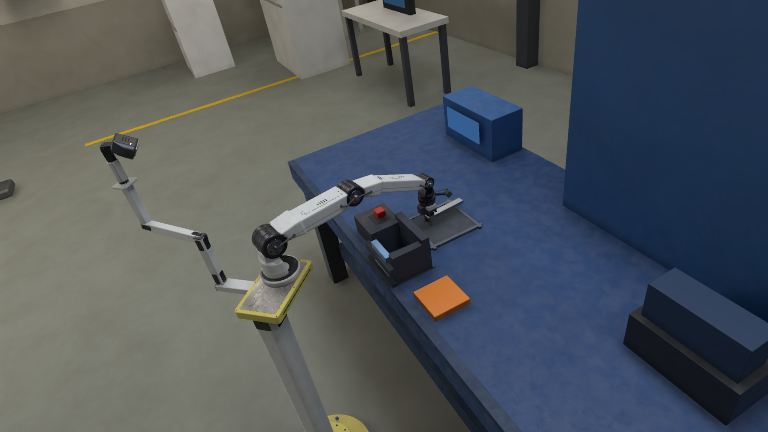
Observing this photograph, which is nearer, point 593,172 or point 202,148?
point 593,172

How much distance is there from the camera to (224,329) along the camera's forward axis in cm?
286.4

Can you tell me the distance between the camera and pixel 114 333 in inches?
117.42

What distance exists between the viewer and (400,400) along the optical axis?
90.84 inches

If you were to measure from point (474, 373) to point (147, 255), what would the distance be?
3005 mm

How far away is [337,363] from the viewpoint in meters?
2.538

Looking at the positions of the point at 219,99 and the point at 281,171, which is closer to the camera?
the point at 281,171

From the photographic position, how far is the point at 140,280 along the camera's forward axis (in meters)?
3.369

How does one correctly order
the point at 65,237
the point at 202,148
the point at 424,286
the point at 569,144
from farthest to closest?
the point at 202,148 → the point at 65,237 → the point at 569,144 → the point at 424,286

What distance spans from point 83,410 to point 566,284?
2.527 meters

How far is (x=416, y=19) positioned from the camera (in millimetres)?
4780

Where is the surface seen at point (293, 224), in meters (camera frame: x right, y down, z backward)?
(-0.285, 0.027, -1.514)

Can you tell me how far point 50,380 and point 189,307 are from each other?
822 mm

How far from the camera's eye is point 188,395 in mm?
2522

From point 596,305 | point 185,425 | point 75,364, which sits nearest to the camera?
point 596,305

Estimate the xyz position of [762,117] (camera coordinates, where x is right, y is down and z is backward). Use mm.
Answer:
(906, -236, -1151)

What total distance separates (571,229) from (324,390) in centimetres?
143.4

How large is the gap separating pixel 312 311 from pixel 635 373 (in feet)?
6.299

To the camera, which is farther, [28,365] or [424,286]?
[28,365]

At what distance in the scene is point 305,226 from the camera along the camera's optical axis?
5.072 feet

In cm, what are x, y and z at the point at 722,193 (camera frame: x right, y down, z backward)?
(92.7, -6.2, -131.7)

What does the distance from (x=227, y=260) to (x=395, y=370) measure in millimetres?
1576

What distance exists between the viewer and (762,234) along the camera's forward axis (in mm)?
1263
